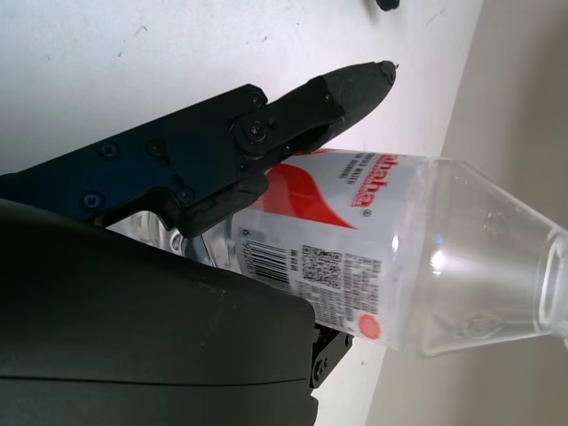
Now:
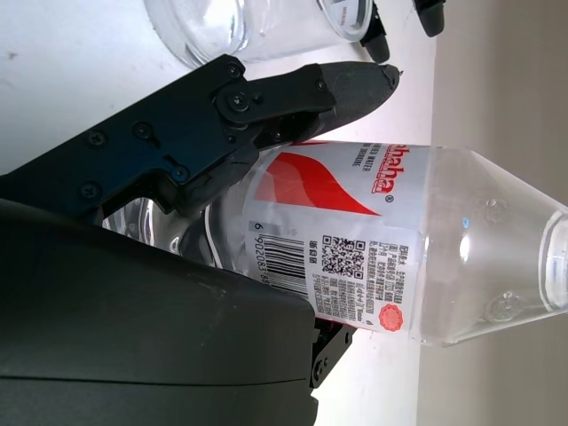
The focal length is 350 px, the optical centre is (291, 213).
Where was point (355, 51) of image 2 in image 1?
[367, 9]
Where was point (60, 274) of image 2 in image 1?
on the gripper
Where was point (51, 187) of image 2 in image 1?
on the gripper
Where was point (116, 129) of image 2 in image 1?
on the gripper
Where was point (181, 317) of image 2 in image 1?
on the gripper
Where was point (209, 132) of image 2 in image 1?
moved
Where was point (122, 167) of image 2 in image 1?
on the gripper
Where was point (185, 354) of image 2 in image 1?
on the gripper
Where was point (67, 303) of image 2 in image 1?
on the gripper
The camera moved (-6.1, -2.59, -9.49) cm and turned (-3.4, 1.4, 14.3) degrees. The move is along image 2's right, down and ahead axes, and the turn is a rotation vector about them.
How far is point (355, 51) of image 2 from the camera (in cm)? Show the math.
Match in image 1: (367, 9)
Lens distortion: small
With the camera's turn undone = (367, 9) rotated by (3.4, -1.4, -14.3) degrees = (304, -31)
Disparity in y = -31 - 51 = -82 px
Pixels from centre = -31 - 213 = -244 px
Depth = (focal length * move down - pixels from centre * move ahead) / disparity = (350 * (-2.59) - (-244) * (-9.49)) / (-82) = (-906.5 - 2315.56) / (-82) = -3222.06 / (-82) = 39.3 cm
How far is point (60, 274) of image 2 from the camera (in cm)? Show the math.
Match in image 1: it moves with the camera, so can't triangulate
Estimated depth ≈ 4.9 cm
